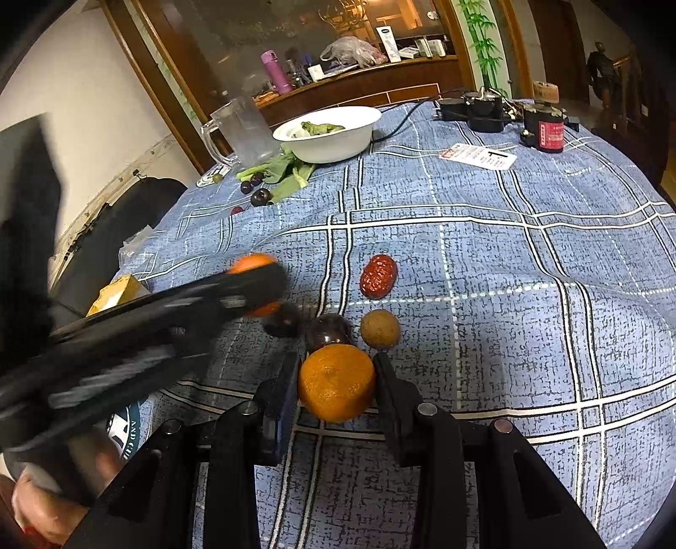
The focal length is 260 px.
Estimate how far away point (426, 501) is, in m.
0.04
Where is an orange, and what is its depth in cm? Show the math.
Pixel: (336, 378)
Endpoints: (298, 380), (374, 386)
Apparent size = √((374 − 298)² + (386 − 380)²) = 76 px
True size ≈ 3.1 cm
Distance = focal length × true size / apparent size = 260 × 3.1 / 76 = 10.6 cm
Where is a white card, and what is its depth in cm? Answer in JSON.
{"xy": [482, 157], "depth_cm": 22.6}
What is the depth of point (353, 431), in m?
0.12
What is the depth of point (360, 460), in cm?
10.5
